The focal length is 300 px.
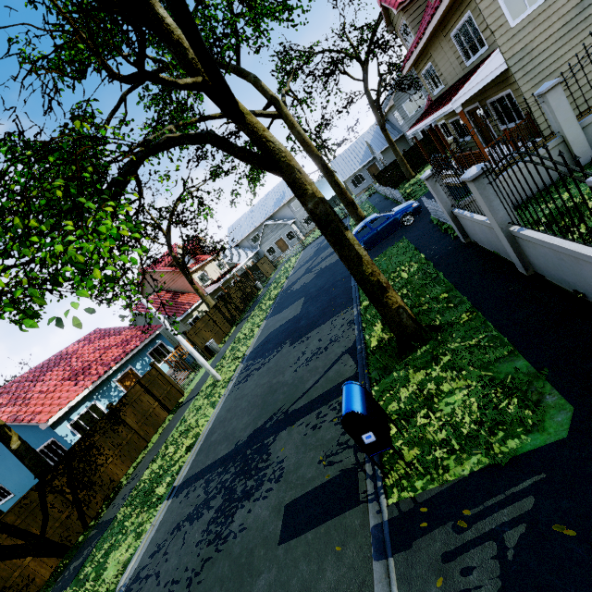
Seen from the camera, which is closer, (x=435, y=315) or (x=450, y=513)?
(x=450, y=513)

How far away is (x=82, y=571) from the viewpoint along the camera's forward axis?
8367 mm

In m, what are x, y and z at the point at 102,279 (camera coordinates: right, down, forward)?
(-5.12, -0.43, 7.82)

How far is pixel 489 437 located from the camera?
4070 mm

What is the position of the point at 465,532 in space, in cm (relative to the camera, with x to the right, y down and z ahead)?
(197, 274, 344)

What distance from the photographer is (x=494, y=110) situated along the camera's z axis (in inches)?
496

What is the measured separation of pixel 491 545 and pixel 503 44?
550 inches

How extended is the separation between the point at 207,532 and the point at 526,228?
8.92m

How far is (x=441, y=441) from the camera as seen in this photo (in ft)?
14.9

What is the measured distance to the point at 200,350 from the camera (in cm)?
2017

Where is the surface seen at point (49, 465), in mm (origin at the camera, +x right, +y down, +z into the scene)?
(-9577, 6595, 11500)

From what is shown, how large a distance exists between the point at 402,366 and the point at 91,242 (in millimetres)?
6141

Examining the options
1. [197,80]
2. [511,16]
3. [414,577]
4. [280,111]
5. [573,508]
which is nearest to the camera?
[573,508]

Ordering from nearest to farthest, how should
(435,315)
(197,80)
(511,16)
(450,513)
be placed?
(450,513)
(197,80)
(435,315)
(511,16)

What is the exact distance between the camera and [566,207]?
382 cm

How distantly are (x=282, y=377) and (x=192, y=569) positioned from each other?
543 cm

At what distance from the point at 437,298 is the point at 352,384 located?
426cm

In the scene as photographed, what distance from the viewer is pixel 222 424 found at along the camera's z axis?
10.6 metres

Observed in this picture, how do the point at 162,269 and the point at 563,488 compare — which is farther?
the point at 162,269

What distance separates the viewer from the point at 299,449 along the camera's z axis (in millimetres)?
6699

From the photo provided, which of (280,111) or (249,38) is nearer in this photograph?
(249,38)

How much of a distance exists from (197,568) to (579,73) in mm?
17727

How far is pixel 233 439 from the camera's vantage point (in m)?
9.11
